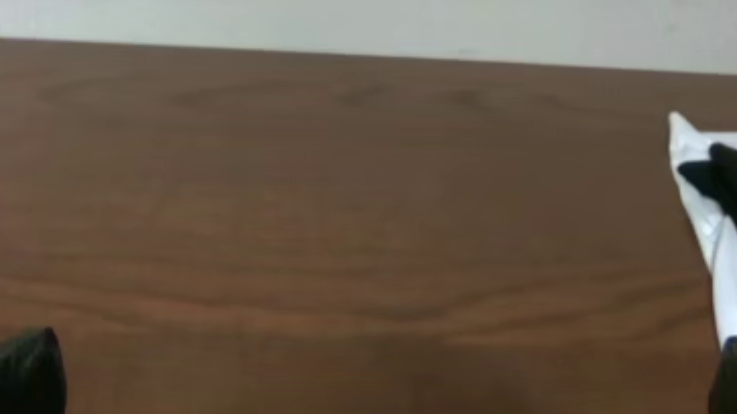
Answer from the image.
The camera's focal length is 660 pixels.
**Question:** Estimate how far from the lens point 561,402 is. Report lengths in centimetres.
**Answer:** around 30.4 centimeters

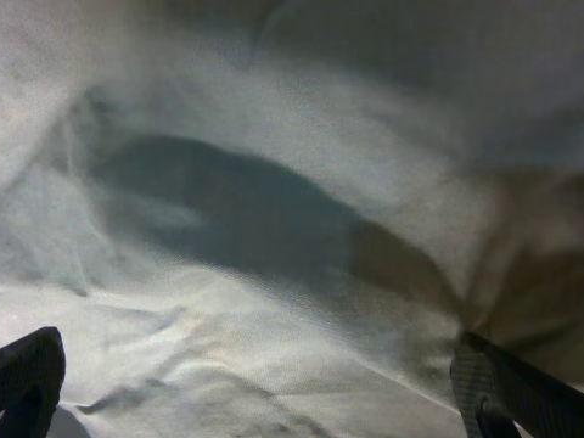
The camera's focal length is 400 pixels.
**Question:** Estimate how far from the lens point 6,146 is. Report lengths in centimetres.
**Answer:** around 12.6 centimeters

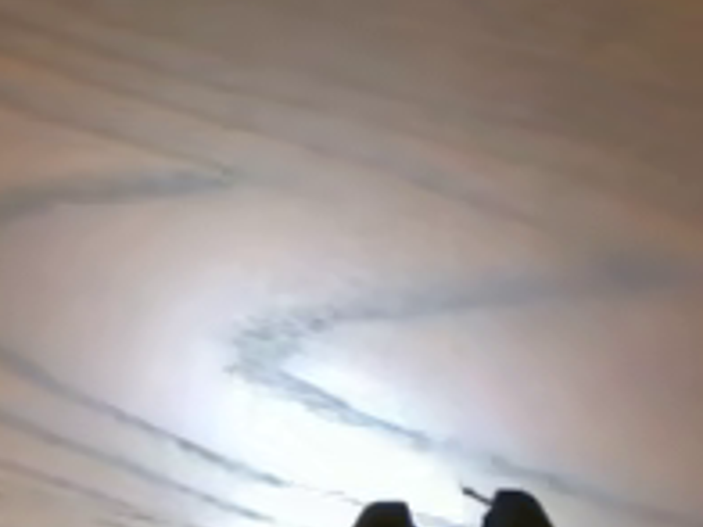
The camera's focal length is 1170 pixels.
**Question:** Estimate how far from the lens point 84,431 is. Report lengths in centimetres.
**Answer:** around 32.7 centimeters

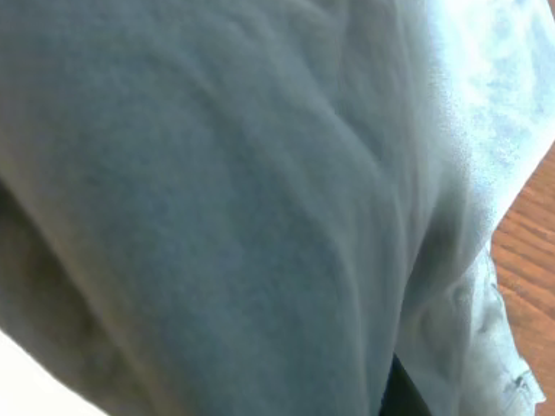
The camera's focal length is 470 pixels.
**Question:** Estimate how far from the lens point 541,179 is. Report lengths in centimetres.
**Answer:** around 31.6 centimeters

